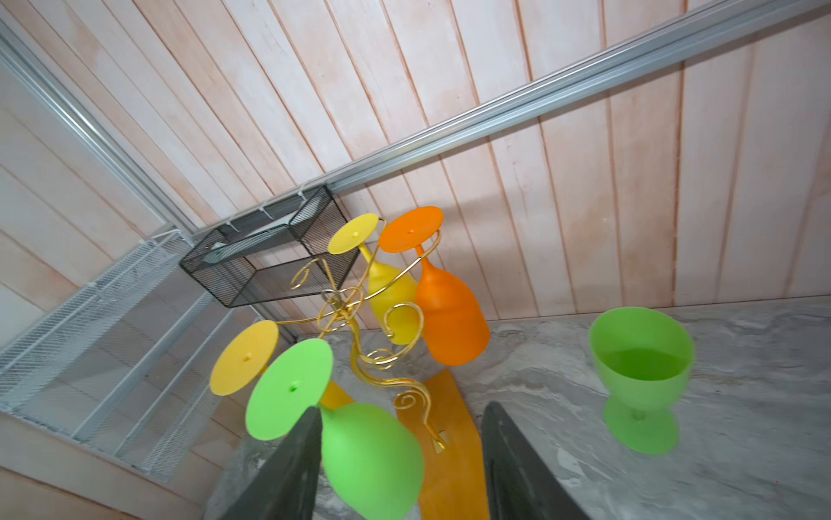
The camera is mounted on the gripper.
So how far away from us is the yellow disc at [246, 354] in this picture?
approx. 29.6 cm
I'm aiming for the yellow disc at [246, 354]: left or right from here?
left
